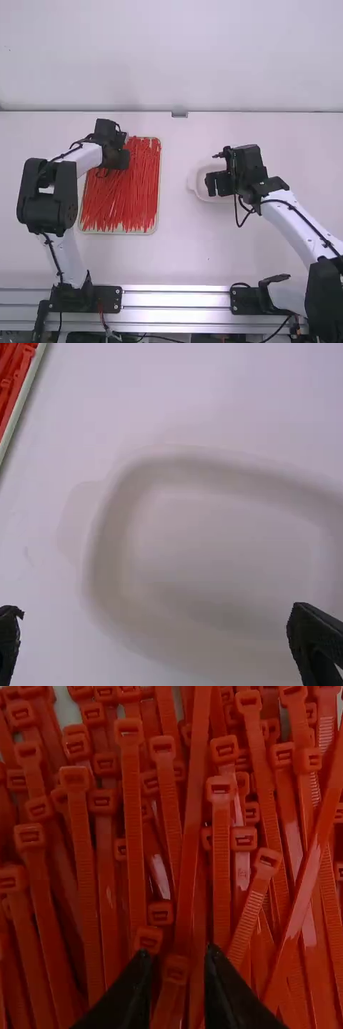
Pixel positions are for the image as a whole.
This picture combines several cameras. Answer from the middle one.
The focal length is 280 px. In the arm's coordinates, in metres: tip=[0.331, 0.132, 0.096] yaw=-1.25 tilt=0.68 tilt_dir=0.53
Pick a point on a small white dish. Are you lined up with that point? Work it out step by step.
Small white dish: pixel (225, 551)
Spot straight below the gripper: (183, 595)
Error right in the picture: about 0.033 m
Error up in the picture: about 0.034 m
Picture right, in the arm's axes = (cos(yaw), sin(yaw)) = (cos(-1.25), sin(-1.25)) = (0.315, -0.949)
Picture up, in the arm's axes = (-sin(yaw), cos(yaw)) = (0.949, 0.315)
Move = error right * picture right + error up * picture up = 0.033 * (0.315, -0.949) + 0.034 * (0.949, 0.315) = (0.043, -0.021) m
New position = tip + move = (0.331, 0.132) + (0.043, -0.021) = (0.374, 0.111) m
Distance to move = sqrt(0.043^2 + (-0.021)^2) = 0.048 m
Lined up (within 0.02 m)? 0.048 >= 0.02, so no
